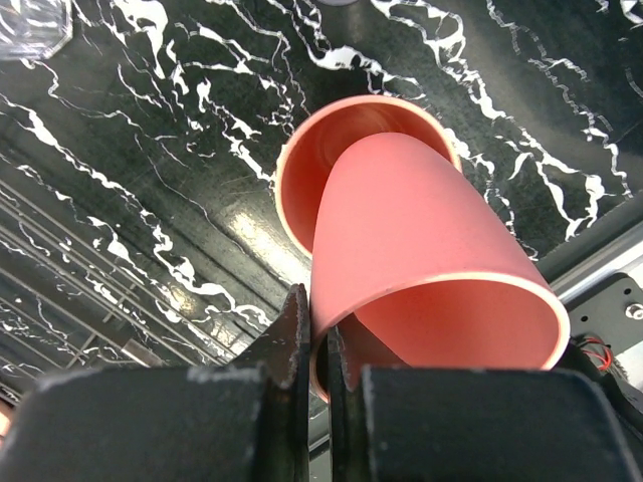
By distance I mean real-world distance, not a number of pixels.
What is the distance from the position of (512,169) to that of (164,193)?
0.280 metres

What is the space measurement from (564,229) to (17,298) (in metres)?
0.495

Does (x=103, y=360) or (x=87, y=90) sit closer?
(x=87, y=90)

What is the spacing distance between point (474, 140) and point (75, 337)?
16.01 inches

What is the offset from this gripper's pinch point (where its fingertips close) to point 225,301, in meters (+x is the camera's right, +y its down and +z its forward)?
(-0.090, 0.032, 0.211)

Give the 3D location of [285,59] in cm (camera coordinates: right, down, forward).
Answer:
(-2.9, -13.4, 28.3)

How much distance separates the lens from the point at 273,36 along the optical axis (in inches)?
10.93

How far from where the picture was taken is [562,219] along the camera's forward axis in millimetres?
318

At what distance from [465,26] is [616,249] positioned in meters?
0.222

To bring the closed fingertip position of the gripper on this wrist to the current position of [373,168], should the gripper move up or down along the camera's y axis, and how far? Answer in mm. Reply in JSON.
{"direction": "up", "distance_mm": 48}

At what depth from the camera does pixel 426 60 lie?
0.279 m

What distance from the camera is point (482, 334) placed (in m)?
0.147

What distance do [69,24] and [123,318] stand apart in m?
0.247

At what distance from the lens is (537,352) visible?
0.122 m

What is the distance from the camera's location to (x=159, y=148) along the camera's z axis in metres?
0.311

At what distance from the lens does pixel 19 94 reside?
300 mm

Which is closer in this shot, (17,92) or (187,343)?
(17,92)

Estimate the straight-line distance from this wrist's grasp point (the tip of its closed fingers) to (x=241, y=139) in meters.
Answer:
0.197

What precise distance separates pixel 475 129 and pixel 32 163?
35.5cm

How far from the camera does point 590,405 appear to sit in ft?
0.104

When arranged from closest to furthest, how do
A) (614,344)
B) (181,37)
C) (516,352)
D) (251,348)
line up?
1. (251,348)
2. (516,352)
3. (181,37)
4. (614,344)

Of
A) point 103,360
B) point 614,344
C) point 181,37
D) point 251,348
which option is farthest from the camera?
point 103,360

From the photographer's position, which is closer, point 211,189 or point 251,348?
point 251,348

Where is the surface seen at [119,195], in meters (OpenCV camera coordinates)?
(-0.173, -0.042, 0.327)

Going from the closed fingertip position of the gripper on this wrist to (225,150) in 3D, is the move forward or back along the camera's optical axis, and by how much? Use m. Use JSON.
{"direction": "forward", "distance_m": 0.160}

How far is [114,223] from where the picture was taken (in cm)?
33.6

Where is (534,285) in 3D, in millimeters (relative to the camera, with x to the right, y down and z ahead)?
(51, 10, 96)
